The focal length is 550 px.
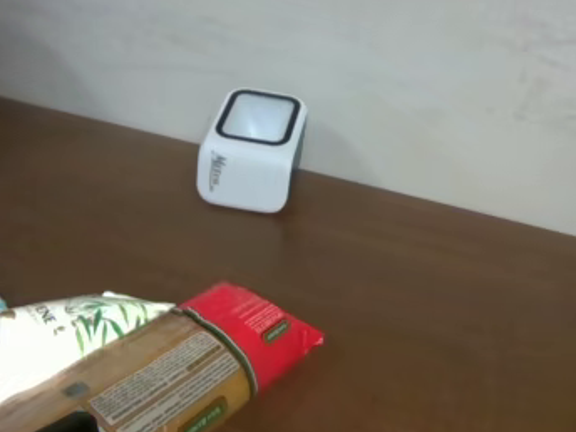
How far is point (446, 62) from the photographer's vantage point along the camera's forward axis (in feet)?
1.827

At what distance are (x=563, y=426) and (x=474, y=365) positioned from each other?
71 millimetres

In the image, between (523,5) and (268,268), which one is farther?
(523,5)

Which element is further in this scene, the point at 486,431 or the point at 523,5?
the point at 523,5

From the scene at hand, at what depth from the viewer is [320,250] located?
19.65 inches

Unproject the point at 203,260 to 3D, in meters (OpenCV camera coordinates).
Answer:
(-0.069, 0.038, 0.468)

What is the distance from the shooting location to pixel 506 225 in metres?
0.584

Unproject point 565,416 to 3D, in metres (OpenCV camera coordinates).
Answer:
(0.183, 0.133, 0.332)

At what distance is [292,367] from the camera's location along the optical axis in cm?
35.9

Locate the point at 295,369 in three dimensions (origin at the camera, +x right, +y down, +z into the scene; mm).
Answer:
(6, 101, 357)

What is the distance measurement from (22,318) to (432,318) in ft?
0.916

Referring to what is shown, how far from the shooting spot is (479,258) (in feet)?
1.677

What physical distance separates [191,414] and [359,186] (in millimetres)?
405

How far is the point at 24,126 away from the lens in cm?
70.4

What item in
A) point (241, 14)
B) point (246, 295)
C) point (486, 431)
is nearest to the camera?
point (486, 431)

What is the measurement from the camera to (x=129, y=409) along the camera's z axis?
27.1 centimetres

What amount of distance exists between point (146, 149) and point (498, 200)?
1.358 feet

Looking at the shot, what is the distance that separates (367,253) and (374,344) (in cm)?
13.2

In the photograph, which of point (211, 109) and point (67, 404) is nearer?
point (67, 404)

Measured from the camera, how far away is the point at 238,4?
618 millimetres

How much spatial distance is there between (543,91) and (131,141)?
0.475 m

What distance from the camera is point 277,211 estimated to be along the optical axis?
0.559 meters

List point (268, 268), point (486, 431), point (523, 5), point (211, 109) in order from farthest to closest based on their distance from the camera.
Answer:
point (211, 109) > point (523, 5) > point (268, 268) > point (486, 431)
